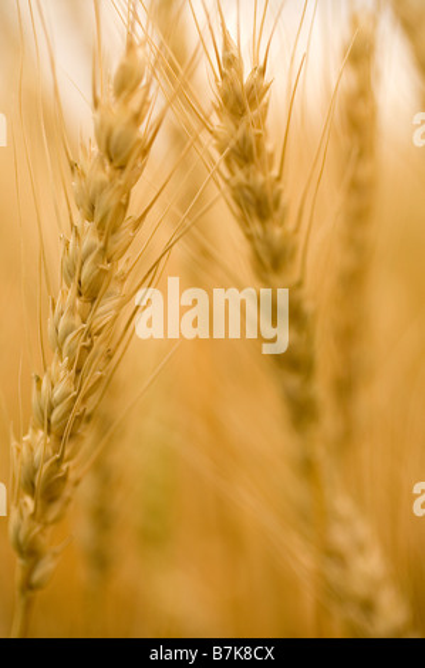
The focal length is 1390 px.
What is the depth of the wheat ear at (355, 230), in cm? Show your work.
Endpoints: (363, 13), (346, 444)
Physical size ≈ 9.1 cm
Size in the image = sqrt((363 - 346)^2 + (444 - 13)^2) = 431 px
Distance = focal length * physical size / size in the image = 1390 * 9.1 / 431 = 29.3 cm
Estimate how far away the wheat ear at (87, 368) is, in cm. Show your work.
Endpoints: (133, 37), (20, 635)
Physical size ≈ 9.9 cm
Size in the image = sqrt((133 - 20)^2 + (635 - 37)^2) = 609 px
Distance = focal length * physical size / size in the image = 1390 * 9.9 / 609 = 22.6 cm
